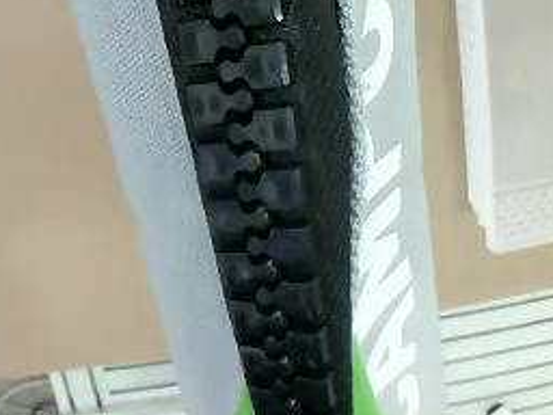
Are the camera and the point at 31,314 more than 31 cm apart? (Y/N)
Y
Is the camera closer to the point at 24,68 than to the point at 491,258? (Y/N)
Y
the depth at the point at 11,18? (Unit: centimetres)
52.7
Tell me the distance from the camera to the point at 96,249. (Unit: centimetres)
60.4
